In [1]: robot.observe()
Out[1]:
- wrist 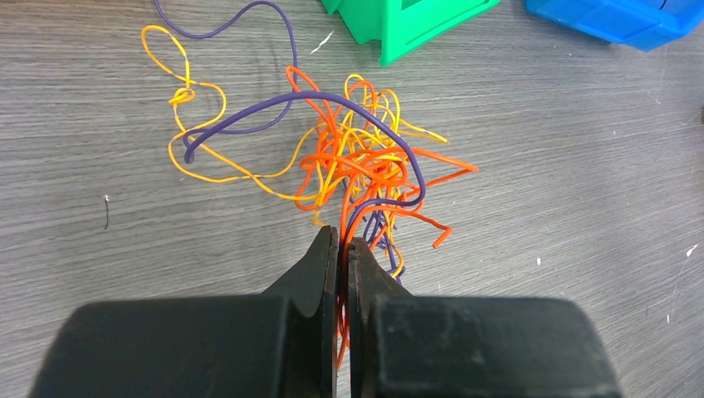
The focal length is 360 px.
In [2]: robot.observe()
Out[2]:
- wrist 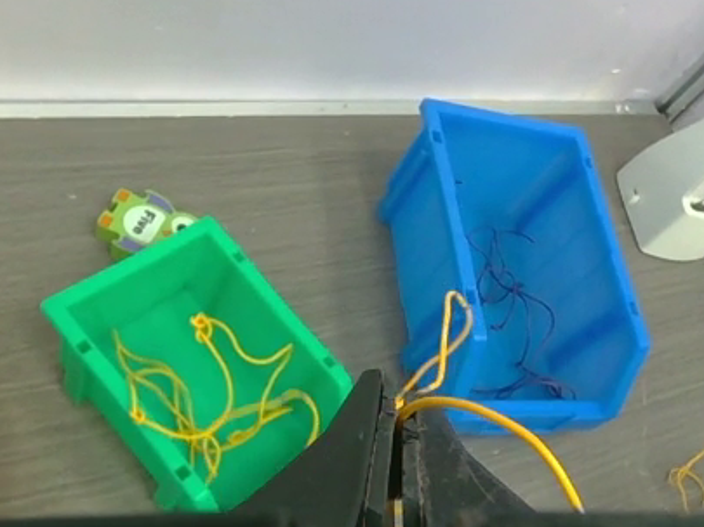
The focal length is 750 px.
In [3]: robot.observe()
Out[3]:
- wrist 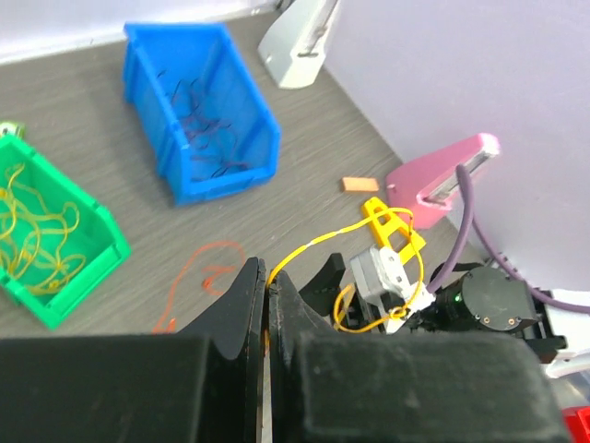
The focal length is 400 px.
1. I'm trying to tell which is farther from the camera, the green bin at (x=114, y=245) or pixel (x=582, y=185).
pixel (x=582, y=185)
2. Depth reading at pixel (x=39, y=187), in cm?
45.3
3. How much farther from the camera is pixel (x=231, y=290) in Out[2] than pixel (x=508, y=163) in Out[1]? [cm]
20.8
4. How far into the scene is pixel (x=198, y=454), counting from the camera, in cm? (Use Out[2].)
48.6
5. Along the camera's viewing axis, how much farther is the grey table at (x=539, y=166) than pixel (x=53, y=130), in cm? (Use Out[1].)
13.4
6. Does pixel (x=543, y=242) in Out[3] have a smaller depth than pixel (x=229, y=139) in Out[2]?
Nope
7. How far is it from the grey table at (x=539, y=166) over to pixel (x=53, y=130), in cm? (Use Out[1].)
33.8
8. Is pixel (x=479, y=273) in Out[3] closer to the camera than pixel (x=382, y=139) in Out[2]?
Yep
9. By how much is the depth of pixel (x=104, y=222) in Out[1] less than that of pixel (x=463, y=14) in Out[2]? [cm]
49.2
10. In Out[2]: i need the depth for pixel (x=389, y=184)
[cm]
62.5
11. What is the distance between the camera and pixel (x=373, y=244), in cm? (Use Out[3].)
70.1
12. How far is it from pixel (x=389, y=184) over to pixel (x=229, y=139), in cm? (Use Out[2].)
13.6
